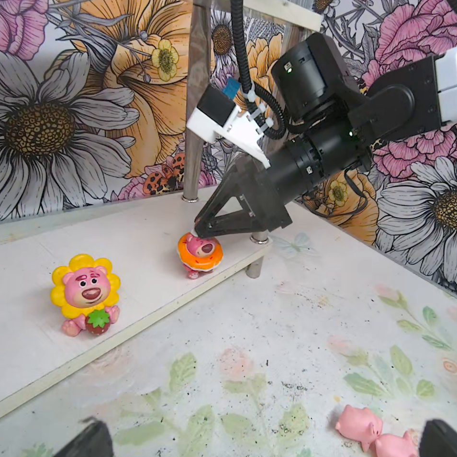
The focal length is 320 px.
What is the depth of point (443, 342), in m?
0.518
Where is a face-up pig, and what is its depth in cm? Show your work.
Location: (358, 425)
Endpoints: (349, 438), (370, 410)
Size in pixels = √((370 - 349)² + (438 - 410)²) = 35 px
Physical size ≈ 3.6 cm
Distance = focal length × physical size / size in pixels = 320 × 3.6 / 35 = 32.9 cm
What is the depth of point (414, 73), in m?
0.283
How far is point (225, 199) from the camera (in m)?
0.352
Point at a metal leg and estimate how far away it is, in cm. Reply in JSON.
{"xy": [198, 50], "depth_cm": 46.3}
